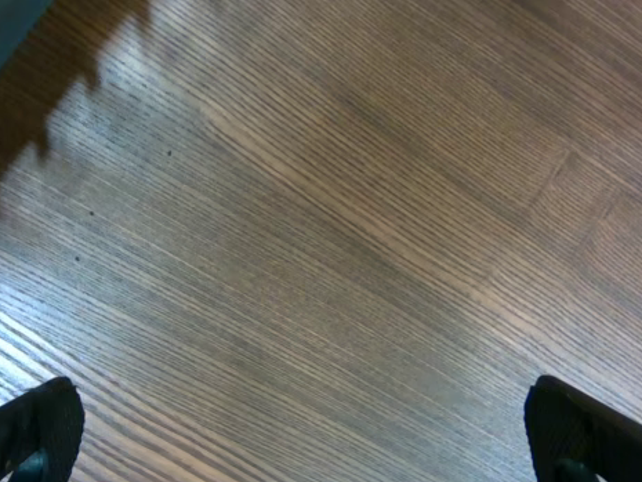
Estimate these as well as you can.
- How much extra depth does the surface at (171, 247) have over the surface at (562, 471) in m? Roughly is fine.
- The surface at (171, 247) sits 0.13 m further back.
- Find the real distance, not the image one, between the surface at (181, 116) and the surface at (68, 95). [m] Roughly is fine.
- It's about 0.05 m.
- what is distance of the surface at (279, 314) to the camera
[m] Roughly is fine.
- That's 0.22 m.
